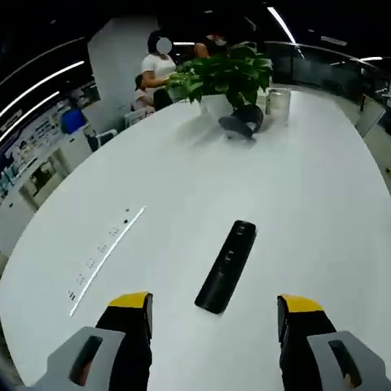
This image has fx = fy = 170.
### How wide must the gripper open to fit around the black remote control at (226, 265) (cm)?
About 4.3 cm.

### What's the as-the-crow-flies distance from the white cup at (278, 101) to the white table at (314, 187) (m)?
Close to 0.412 m.

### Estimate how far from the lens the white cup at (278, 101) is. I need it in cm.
I'd estimate 53.0 cm.

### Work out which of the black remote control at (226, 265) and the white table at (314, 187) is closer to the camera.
I'd say the black remote control.

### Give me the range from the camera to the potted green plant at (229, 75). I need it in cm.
It's roughly 41.5 cm from the lens.

